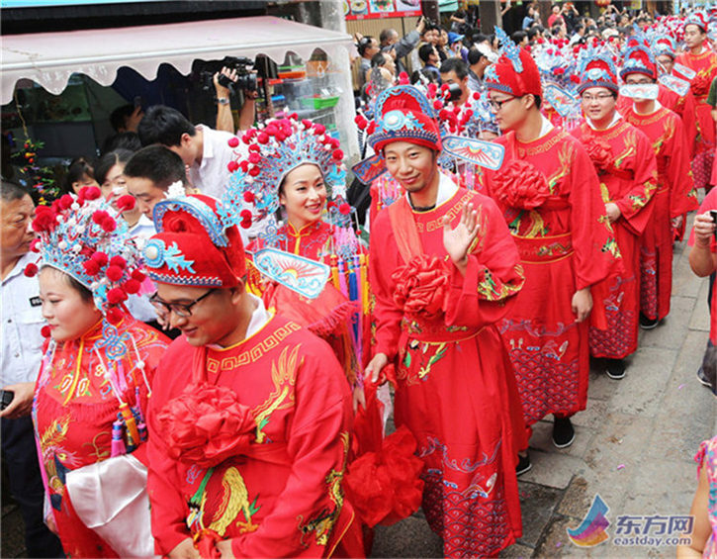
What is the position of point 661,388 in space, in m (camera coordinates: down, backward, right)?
(0.72, -4.39, 2.00)

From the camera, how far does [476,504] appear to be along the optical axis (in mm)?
2738

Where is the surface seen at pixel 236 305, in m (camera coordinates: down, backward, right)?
(0.08, -2.09, -0.38)

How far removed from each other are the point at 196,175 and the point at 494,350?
9.56 feet

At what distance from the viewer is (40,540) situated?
3.40 metres

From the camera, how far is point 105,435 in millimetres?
2637

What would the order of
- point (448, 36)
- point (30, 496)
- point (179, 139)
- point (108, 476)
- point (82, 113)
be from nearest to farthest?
point (108, 476) < point (30, 496) < point (179, 139) < point (82, 113) < point (448, 36)

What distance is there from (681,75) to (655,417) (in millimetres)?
4157

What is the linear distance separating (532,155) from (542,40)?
23.3 ft

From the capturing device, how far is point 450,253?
2.47 metres

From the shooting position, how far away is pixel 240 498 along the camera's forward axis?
6.89 feet

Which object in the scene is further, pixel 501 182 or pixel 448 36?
pixel 448 36

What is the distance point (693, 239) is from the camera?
276 centimetres

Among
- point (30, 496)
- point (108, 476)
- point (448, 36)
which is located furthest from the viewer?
point (448, 36)

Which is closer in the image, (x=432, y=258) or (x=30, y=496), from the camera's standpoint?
(x=432, y=258)

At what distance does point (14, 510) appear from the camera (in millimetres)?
4074

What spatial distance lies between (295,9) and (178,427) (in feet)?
29.4

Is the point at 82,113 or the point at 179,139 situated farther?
the point at 82,113

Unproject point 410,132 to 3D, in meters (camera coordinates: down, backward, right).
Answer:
(-0.59, -2.67, 0.21)

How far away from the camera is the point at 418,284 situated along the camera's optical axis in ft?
8.44

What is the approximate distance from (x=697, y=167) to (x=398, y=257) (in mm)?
6491

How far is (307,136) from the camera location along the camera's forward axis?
3.49m

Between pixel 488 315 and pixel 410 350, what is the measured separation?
42 centimetres
